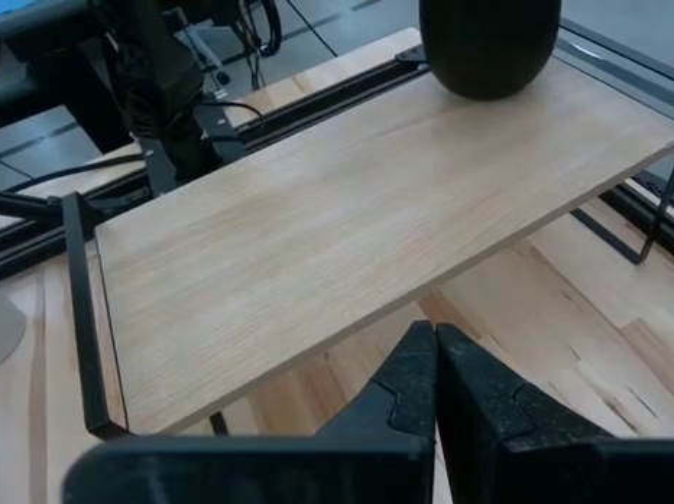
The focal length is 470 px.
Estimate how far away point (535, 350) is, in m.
0.402
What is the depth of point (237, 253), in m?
0.323
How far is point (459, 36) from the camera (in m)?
0.341
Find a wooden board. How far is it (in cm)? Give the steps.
Pixel: (263, 260)
Edge pixels: (116, 339), (614, 91)
Span in the image = sqrt((614 - 116)^2 + (339 - 91)^2) = 556 px
Physical span: about 39.8 cm
Distance from the camera = focal length * physical span / span in the image = 470 * 39.8 / 556 = 33.6 cm
